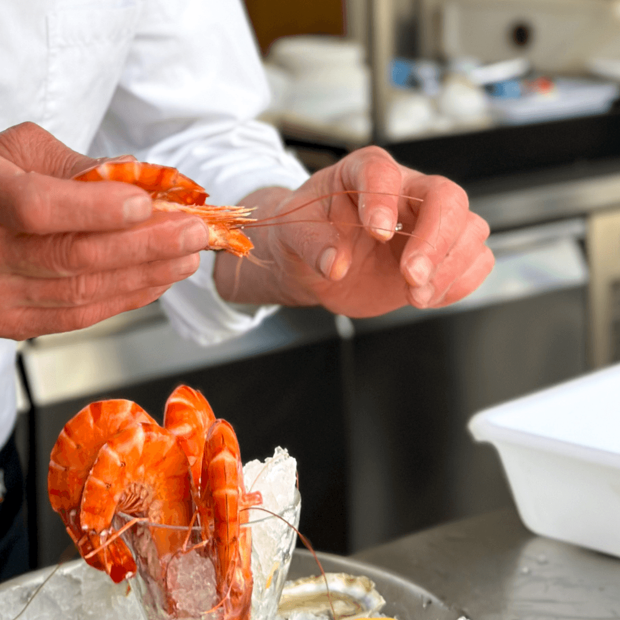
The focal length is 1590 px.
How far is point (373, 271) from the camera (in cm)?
102.3
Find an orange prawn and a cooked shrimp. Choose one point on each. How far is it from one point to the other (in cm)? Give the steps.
Orange prawn: at (193, 201), depth ≈ 82.3 cm
Cooked shrimp: at (140, 493), depth ≈ 81.4 cm
Offset in the image plane ≈ 15.3 cm
Depth offset = 82.3 − 81.4 = 0.9 cm
Distance = √(offset in the image plane² + depth offset²) = √(15.3² + 0.9²) = 15.3 cm
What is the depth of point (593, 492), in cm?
96.9
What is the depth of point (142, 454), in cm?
80.8
